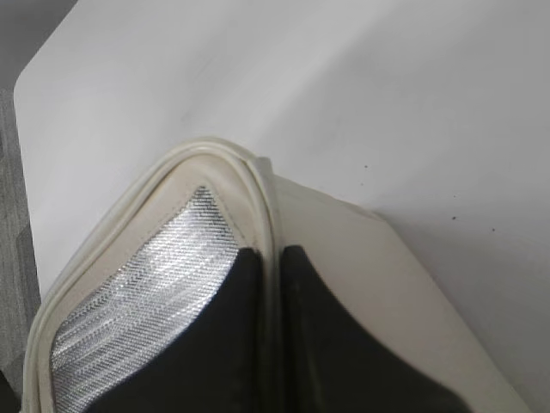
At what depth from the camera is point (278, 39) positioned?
0.316m

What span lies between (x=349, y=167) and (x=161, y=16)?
0.880 feet

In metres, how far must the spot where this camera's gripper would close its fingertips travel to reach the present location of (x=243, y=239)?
0.014

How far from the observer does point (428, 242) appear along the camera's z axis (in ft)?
0.733

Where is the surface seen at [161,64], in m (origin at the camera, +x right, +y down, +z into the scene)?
(-0.109, -0.119, 0.398)

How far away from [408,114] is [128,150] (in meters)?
0.271

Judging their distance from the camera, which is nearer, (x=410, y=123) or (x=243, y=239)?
(x=243, y=239)

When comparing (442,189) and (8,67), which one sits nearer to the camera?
(442,189)

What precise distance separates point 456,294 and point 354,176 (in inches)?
3.41

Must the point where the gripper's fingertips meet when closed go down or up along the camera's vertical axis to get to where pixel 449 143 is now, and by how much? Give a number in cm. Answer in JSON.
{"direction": "up", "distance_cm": 5.1}

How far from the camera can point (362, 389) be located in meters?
0.059

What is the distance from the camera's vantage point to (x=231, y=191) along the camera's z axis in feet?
0.412

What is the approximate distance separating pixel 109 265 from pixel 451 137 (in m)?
0.180

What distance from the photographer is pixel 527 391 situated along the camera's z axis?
0.186 meters

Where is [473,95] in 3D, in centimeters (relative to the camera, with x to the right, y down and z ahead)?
(10.4, -5.0, 22.5)

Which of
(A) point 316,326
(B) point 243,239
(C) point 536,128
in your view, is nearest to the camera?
(A) point 316,326

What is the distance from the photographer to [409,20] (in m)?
0.255

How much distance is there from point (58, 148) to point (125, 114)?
121 mm

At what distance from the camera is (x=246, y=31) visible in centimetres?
33.8

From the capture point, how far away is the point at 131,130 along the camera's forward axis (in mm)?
407

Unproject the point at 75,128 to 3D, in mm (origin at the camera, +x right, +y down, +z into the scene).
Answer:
(-224, -69, 472)

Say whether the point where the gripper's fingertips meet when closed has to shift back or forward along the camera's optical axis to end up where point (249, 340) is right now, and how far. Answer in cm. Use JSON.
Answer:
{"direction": "back", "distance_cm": 4.5}

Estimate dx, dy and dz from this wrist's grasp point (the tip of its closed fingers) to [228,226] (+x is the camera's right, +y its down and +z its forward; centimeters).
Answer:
(-1.3, -1.5, 0.4)

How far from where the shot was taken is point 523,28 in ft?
0.709

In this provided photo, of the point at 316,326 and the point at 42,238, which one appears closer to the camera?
the point at 316,326

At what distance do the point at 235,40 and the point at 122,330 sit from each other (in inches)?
10.33

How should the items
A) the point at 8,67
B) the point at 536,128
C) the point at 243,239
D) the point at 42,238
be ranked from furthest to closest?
1. the point at 8,67
2. the point at 42,238
3. the point at 536,128
4. the point at 243,239
